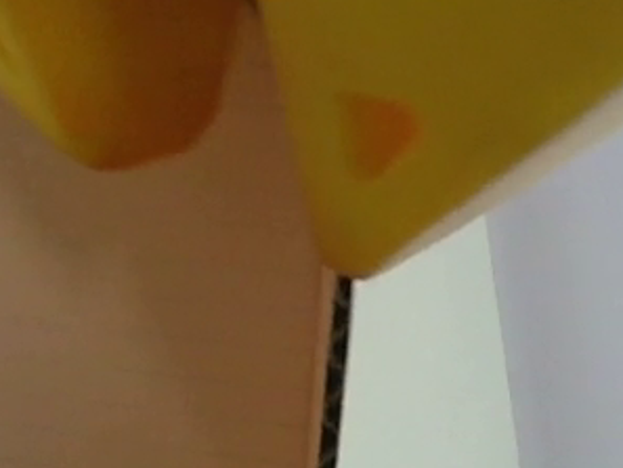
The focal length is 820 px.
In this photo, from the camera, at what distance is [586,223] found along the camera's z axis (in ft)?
1.418

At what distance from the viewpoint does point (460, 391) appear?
0.406 meters

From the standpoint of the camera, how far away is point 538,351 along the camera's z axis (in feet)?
1.486

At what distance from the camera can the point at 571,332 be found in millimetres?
442

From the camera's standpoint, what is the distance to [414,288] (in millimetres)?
379

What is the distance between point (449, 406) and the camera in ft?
1.289

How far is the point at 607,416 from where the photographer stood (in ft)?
1.438

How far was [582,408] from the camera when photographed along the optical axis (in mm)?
445

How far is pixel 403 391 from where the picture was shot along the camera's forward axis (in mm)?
357
